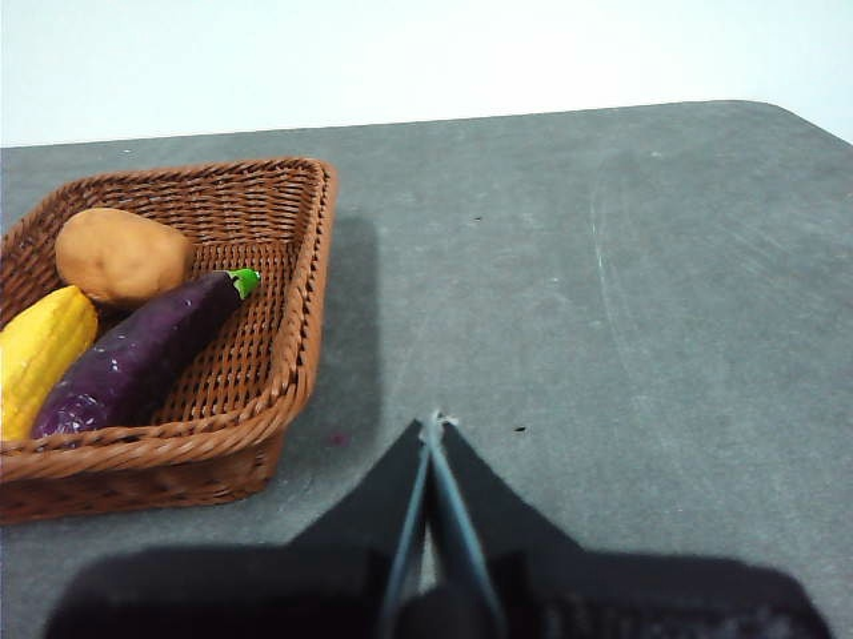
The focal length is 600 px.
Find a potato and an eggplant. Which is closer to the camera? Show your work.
Potato: at (123, 256), depth ≈ 33.0 cm
Eggplant: at (120, 380), depth ≈ 26.4 cm
Comparison: 26.4 < 33.0
Answer: eggplant
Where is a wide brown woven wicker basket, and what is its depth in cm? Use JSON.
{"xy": [259, 213], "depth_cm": 45.0}
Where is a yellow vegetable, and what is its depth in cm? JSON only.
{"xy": [43, 340], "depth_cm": 28.9}
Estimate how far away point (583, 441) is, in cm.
28.7
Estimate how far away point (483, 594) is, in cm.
7.5
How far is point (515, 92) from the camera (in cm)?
70.8
